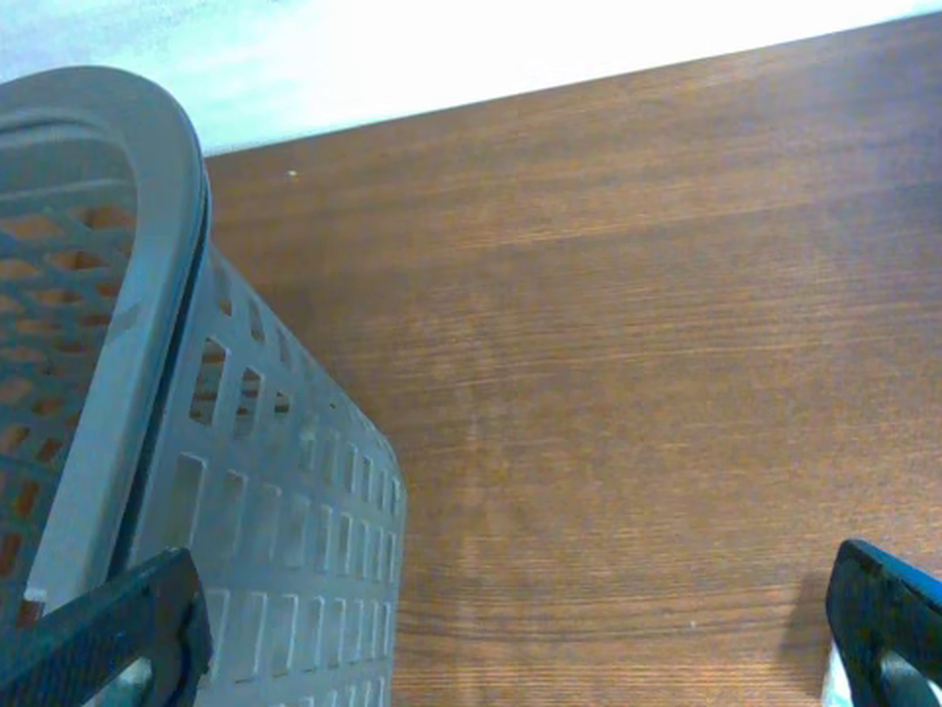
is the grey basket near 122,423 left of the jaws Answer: yes
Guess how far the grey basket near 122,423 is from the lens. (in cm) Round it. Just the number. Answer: 14
